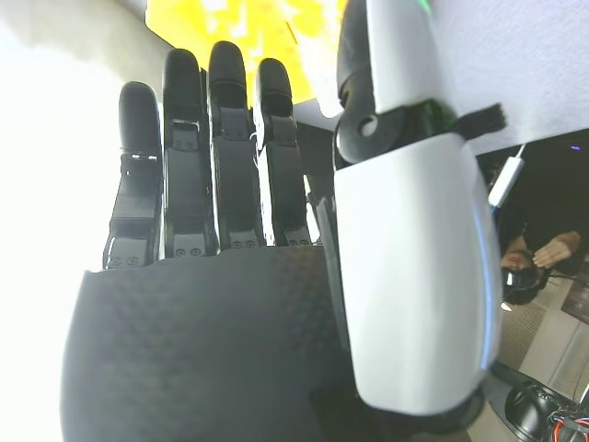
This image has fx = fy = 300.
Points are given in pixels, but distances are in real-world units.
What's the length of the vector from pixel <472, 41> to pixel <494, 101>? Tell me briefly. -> The distance from pixel <472, 41> to pixel <494, 101> is 12.4 cm.
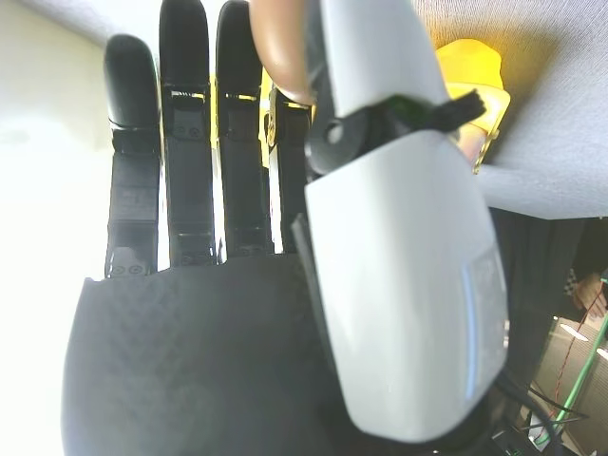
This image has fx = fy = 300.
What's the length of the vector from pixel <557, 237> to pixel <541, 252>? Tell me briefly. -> The distance from pixel <557, 237> to pixel <541, 252> is 6.4 cm.
